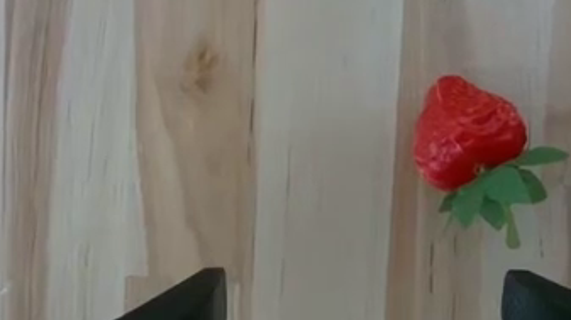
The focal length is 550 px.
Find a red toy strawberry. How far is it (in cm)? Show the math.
Pixel: (471, 158)
Opposite edges: (416, 127), (546, 195)
Apparent size = sqrt((546 - 416)**2 + (195 - 127)**2) = 147 px
Real size ~ 4.2 cm
Distance = focal length * real size / apparent size = 550 * 4.2 / 147 = 15.7 cm
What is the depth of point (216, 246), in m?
0.184
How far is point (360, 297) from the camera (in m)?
0.182
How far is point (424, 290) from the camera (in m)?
0.181
